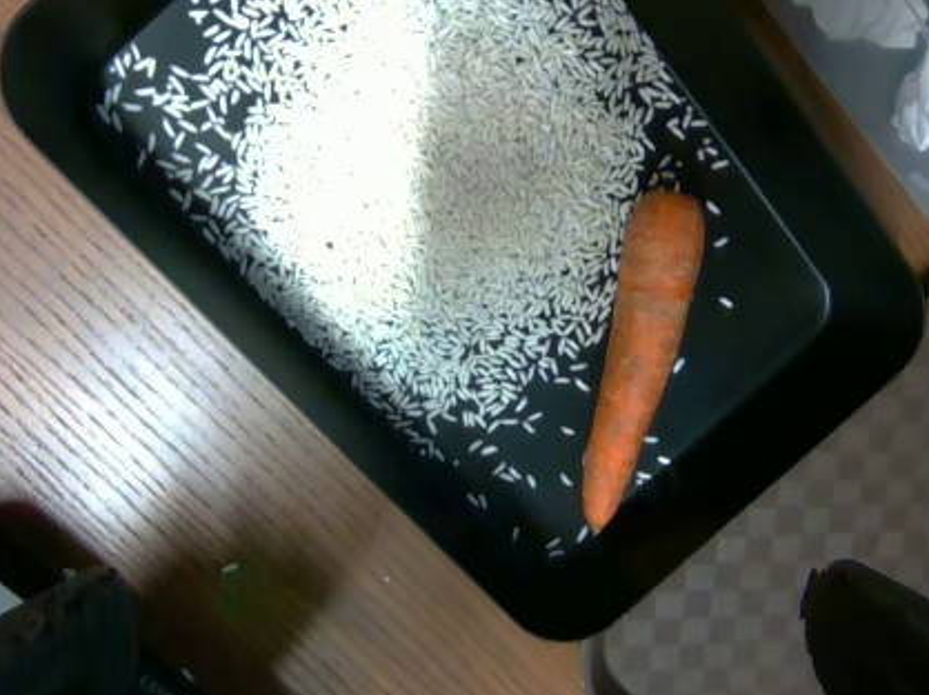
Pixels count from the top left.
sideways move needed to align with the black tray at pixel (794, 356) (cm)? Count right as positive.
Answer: +13.4
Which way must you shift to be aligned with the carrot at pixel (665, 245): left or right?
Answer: right
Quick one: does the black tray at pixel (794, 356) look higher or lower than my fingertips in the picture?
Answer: higher
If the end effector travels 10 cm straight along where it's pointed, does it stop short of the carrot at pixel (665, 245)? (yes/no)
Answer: yes
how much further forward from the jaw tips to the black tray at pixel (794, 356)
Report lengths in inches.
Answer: 7.5
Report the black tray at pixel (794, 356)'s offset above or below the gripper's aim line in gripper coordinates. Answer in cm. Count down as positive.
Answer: +5.9
